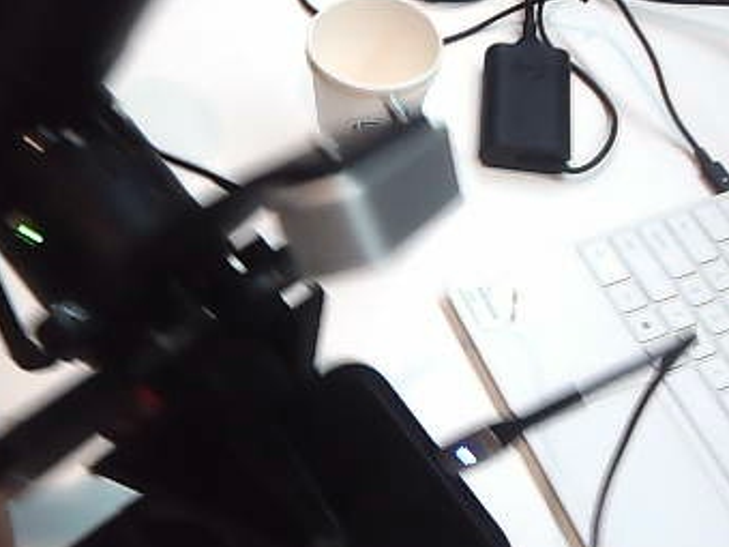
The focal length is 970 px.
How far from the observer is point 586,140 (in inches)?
24.55

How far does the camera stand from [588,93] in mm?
646

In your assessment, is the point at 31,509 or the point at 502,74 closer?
the point at 31,509

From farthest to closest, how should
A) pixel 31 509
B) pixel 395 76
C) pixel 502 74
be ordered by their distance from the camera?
pixel 502 74
pixel 395 76
pixel 31 509

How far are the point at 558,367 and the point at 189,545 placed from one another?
0.268 meters

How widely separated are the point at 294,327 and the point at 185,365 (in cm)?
4.8

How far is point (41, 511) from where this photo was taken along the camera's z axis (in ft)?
1.549

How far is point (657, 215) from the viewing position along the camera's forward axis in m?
0.587

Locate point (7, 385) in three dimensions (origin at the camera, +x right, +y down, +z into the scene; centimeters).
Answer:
(-18.9, 5.9, 50.7)

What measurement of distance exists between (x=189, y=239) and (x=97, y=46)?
55 millimetres

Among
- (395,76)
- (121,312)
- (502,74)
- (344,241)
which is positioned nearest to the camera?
(344,241)

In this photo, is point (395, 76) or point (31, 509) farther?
point (395, 76)

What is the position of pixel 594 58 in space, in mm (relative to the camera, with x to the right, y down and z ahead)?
(153, -143, 664)

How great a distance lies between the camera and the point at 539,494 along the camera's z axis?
0.495 metres

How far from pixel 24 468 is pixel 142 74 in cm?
44.8

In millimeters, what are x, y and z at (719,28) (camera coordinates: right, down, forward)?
(242, -167, 686)

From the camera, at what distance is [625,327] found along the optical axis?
543 millimetres

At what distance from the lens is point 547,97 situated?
2.021 ft

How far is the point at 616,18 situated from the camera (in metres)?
0.686

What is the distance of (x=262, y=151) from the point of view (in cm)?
60.5

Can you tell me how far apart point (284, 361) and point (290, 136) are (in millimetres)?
343

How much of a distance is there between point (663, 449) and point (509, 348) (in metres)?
0.091

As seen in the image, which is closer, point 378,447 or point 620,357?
point 378,447
